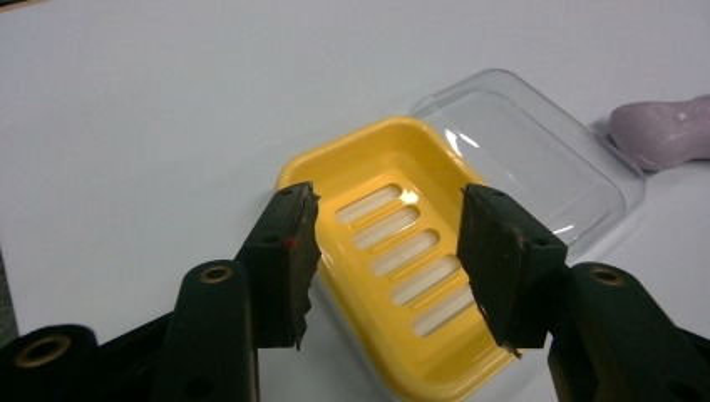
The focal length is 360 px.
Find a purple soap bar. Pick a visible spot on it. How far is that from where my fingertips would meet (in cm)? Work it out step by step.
Where the fingertips would meet: pixel (386, 225), depth ≈ 11.4 cm
Purple soap bar: pixel (658, 129), depth ≈ 21.9 cm
Ahead = object depth − fingertip depth = 21.9 − 11.4 = 10.5 cm
Right of the fingertips ≈ 17.5 cm
Down from the fingertips ≈ -5.1 cm
Total distance = √(ahead² + right² + down²) = √(10.5² + 17.5² + (-5.1)²) = 21.0 cm
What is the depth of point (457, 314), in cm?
17.4
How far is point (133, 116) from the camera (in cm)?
24.3
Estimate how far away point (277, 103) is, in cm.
25.6
